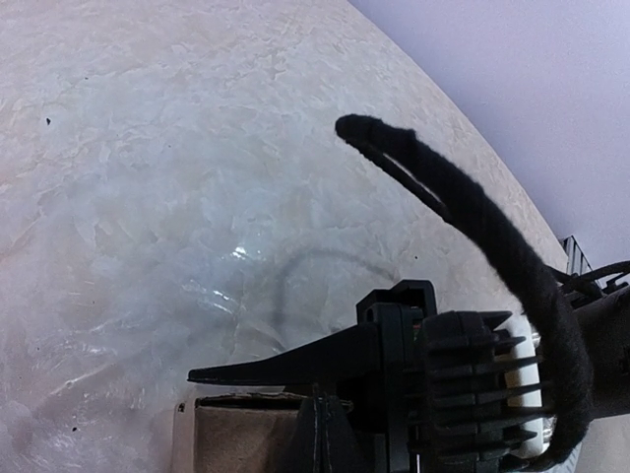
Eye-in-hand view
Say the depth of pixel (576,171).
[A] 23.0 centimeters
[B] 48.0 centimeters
B
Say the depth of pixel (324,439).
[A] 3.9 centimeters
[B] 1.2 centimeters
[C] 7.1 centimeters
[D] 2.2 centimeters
C
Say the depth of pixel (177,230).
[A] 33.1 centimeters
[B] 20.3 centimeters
B
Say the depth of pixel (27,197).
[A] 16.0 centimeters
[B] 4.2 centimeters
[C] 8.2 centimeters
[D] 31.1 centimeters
A
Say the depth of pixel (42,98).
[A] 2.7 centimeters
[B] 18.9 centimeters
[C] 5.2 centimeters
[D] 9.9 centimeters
B
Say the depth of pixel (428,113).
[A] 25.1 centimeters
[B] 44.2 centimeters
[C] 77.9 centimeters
B
